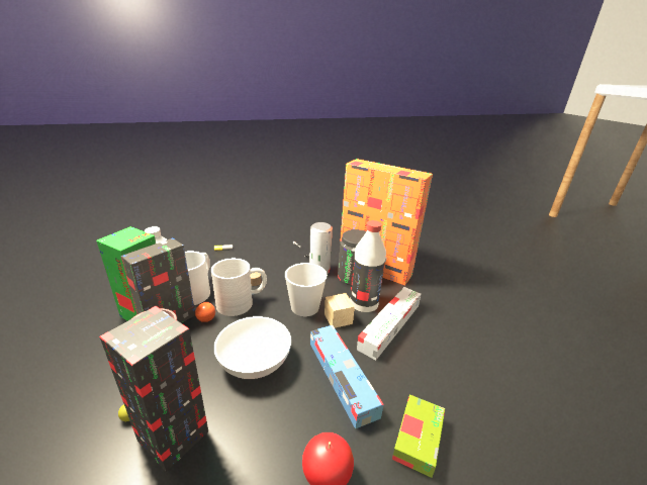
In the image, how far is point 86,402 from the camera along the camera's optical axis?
0.541 meters

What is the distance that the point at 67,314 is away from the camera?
71.5cm

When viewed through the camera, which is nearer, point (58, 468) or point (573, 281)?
point (58, 468)

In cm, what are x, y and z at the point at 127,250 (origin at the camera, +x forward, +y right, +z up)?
(61.3, -35.2, -1.4)

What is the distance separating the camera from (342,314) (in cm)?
70.5

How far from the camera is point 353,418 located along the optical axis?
1.715 ft

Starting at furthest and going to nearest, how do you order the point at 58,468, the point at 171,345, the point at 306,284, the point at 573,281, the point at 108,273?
the point at 573,281
the point at 306,284
the point at 108,273
the point at 58,468
the point at 171,345

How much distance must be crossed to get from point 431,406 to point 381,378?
0.331ft

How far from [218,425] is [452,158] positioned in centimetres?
195.5

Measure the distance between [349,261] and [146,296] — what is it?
0.435 m

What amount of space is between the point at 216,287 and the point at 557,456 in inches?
25.21

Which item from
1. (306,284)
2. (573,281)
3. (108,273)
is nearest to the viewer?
(108,273)

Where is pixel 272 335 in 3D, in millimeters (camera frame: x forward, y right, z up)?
(661, -99, -182)

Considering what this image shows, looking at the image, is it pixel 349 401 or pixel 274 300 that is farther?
pixel 274 300

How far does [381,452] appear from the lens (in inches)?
19.43

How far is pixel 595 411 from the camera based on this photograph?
1.862ft

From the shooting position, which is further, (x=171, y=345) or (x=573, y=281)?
(x=573, y=281)

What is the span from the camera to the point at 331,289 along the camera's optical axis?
834 mm

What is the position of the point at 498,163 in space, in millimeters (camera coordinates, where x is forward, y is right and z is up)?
(1989, 1024, 463)

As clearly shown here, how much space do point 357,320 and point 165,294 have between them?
0.393 meters

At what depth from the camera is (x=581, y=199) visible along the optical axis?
4.902ft

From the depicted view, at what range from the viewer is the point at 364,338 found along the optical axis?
0.641 metres

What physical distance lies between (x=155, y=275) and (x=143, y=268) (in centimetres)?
2.9
